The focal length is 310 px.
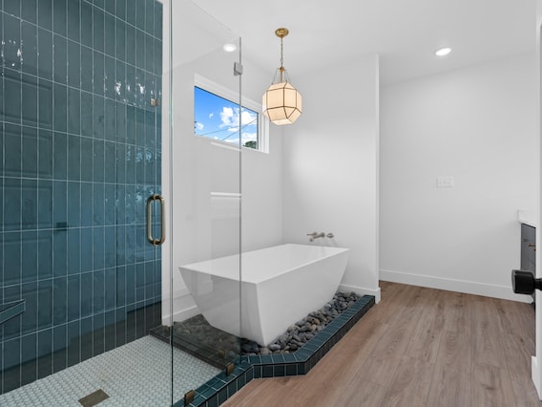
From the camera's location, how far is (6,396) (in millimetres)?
1609

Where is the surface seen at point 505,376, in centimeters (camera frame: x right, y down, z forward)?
(145, 108, 196)

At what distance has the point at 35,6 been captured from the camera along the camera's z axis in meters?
1.72

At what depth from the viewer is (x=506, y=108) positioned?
3461 mm

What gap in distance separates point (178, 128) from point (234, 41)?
27.8 inches

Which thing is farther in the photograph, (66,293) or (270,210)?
(270,210)

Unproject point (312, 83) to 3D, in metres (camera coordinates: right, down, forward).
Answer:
(0.51, -1.47, 3.82)

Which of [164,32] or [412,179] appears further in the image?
[412,179]

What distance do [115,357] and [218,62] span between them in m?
2.02

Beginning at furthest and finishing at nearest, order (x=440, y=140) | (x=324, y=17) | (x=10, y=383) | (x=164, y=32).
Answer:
(x=440, y=140), (x=324, y=17), (x=164, y=32), (x=10, y=383)

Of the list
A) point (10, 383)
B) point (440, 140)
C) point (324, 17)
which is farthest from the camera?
point (440, 140)

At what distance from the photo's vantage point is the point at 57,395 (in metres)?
1.63

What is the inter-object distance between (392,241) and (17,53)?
413 centimetres

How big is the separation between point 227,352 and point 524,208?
11.2 feet

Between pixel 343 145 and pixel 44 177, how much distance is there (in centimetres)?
286

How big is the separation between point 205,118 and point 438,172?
3.06m

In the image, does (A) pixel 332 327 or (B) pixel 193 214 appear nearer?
(B) pixel 193 214

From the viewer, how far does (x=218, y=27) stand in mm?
1991

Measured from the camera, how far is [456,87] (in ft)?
12.2

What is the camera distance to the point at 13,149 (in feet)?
5.43

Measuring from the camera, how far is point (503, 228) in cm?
349

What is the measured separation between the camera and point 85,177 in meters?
1.98

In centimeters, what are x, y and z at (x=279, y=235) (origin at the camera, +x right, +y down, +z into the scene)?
(10, 42, 405)
